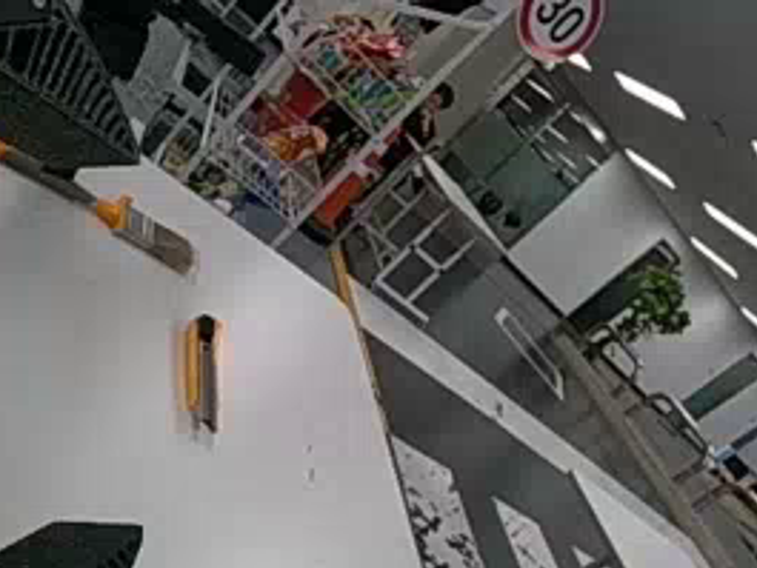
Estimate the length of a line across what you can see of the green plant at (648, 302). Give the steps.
Physical span ≈ 72.6 cm
Edge pixels: (643, 271), (654, 332)
Span in the image = sqrt((654 - 643)^2 + (332 - 271)^2) = 62 px
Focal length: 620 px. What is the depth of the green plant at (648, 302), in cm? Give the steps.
Distance from the camera = focal length * physical span / span in the image = 620 * 72.6 / 62 = 726.0 cm
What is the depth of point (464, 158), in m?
6.86
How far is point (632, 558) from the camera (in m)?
1.22
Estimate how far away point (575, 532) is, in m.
3.50
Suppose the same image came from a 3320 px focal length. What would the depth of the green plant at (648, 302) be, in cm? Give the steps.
Distance from the camera = focal length * physical span / span in the image = 3320 * 72.6 / 62 = 3887.6 cm
